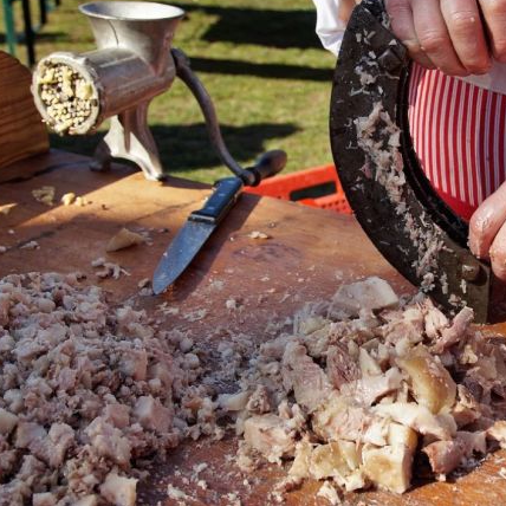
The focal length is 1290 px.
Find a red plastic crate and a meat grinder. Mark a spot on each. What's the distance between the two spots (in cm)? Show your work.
Red plastic crate: at (306, 187), depth ~ 178.7 cm
Meat grinder: at (122, 84), depth ~ 126.7 cm
Offset in the image plane ~ 15.7 cm
Depth offset = 178.7 - 126.7 = 52.0 cm
Distance = sqrt(offset in the image plane**2 + depth offset**2) = sqrt(15.7**2 + 52.0**2) = 54.3 cm
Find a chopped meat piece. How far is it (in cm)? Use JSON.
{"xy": [419, 419], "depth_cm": 95.9}
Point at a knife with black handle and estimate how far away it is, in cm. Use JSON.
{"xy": [209, 219], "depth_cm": 124.1}
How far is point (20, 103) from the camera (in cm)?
136.2
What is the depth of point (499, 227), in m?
1.07
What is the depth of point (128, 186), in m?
1.35
